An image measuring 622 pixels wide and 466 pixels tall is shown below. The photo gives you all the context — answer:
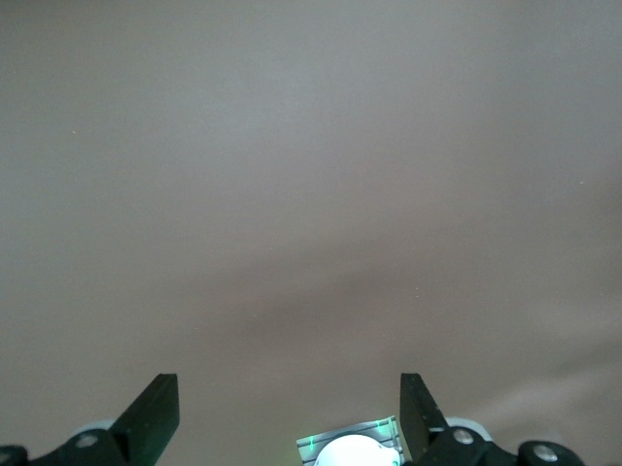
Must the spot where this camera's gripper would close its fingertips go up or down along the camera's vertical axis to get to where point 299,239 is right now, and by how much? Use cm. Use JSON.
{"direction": "up", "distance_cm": 5.9}

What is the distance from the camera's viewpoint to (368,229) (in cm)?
64.2

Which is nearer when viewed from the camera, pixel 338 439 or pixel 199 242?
pixel 199 242

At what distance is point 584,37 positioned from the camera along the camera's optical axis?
603 millimetres

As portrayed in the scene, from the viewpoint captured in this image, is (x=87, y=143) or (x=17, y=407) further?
(x=17, y=407)

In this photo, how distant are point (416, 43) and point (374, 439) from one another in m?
0.706

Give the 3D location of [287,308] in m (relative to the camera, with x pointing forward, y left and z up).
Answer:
(0.660, 0.047, -0.124)

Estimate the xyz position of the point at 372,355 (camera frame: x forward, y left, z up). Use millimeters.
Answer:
(690, -108, -218)

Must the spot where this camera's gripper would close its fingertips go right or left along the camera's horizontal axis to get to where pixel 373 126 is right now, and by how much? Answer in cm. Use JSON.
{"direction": "right", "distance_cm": 10.7}

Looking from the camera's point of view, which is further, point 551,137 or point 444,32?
point 551,137

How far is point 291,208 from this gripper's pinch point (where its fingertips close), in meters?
0.475

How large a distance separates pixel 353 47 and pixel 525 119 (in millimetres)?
311

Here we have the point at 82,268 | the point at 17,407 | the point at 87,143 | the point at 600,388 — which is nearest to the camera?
the point at 87,143

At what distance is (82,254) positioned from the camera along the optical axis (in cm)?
61.6

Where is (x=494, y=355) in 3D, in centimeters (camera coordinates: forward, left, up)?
(70.8, -34.1, -22.4)

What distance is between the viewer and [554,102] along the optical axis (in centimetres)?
62.0

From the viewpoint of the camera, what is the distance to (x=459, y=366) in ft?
2.320

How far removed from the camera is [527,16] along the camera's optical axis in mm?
590

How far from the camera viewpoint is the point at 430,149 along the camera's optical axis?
2.041 ft

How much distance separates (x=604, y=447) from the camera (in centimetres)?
76.6

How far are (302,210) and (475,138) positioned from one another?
31.2 cm

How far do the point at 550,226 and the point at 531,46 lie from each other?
0.304 m

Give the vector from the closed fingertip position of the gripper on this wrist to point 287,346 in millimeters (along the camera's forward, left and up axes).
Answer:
(510, 38, -133)

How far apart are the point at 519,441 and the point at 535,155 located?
56.2 centimetres

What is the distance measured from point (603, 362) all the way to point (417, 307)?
1.306ft

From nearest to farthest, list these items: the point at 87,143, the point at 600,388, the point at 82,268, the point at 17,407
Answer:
the point at 87,143, the point at 82,268, the point at 17,407, the point at 600,388

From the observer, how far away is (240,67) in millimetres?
576
